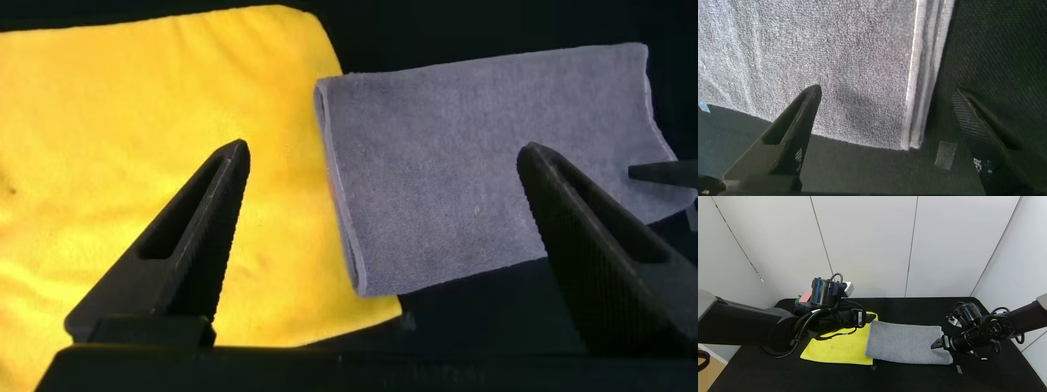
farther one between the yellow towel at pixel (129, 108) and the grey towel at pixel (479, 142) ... the grey towel
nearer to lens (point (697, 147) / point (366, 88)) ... point (366, 88)
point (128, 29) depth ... 26.1 cm
